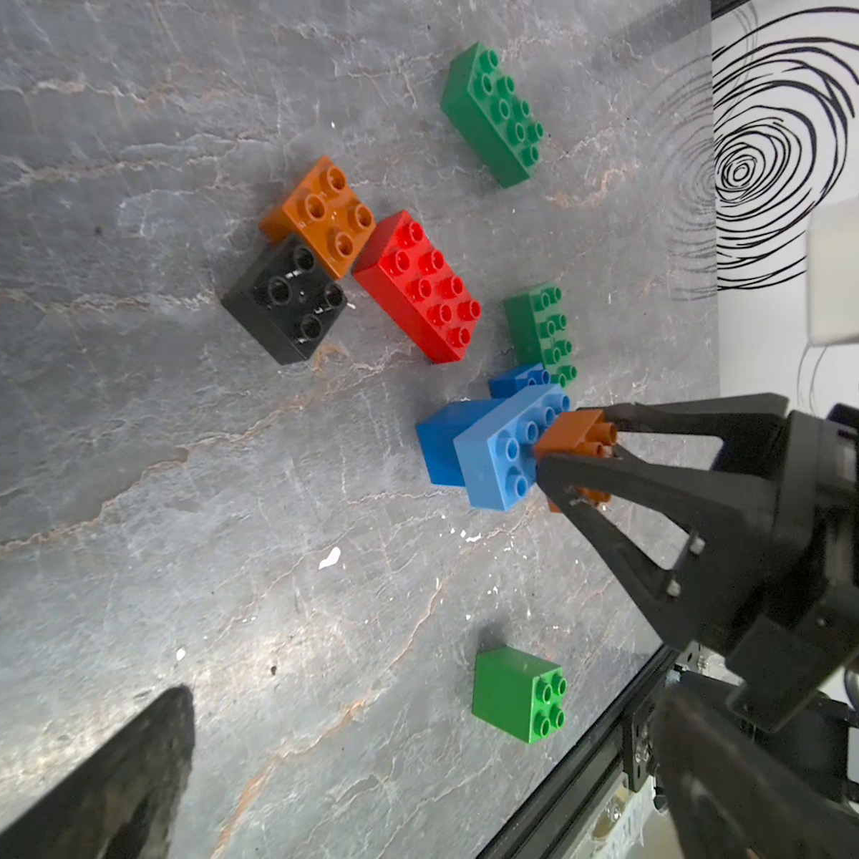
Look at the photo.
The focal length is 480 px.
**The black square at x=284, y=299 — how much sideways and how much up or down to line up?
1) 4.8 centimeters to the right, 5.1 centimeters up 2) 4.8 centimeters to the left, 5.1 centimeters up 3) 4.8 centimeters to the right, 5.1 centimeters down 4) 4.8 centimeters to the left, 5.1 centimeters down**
2

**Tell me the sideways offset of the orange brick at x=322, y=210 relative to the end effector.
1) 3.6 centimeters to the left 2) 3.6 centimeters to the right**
1

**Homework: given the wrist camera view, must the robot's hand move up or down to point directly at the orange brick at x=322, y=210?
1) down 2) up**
2

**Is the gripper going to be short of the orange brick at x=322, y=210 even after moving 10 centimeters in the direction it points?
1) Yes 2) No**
1

